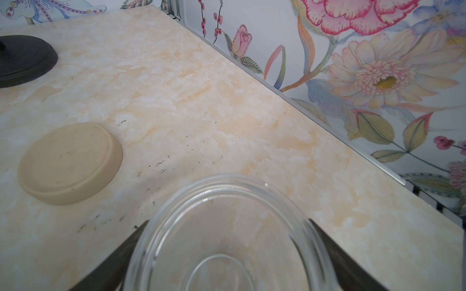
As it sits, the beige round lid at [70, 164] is 0.7 in tall.
